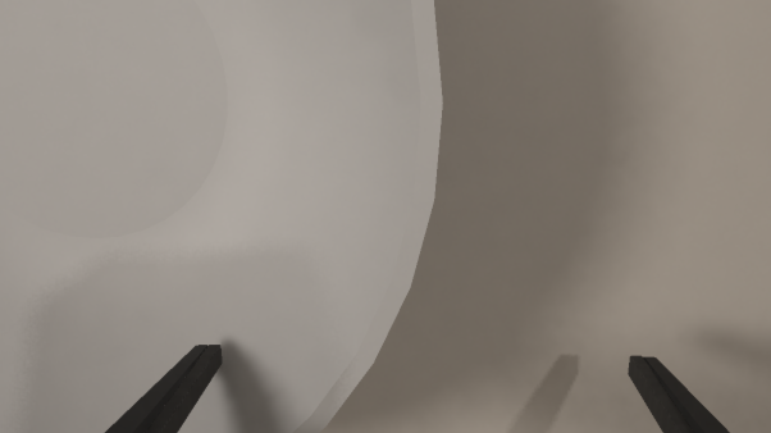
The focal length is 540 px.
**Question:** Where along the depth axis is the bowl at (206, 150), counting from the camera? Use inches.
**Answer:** 4.7 in.

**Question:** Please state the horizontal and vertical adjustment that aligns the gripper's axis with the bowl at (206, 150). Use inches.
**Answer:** 1.9 in left / 1.5 in up.

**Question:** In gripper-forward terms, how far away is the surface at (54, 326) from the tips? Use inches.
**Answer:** 0.5 in.

